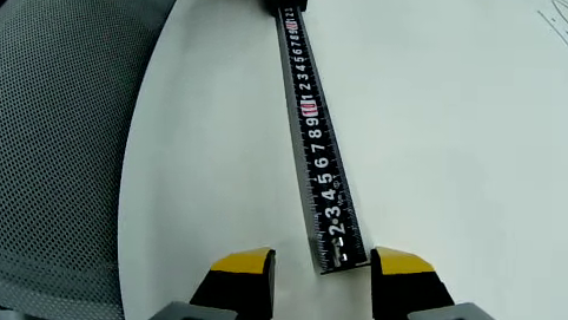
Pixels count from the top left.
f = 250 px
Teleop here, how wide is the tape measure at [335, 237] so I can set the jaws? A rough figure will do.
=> 3 cm
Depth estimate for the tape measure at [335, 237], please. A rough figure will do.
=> 12 cm
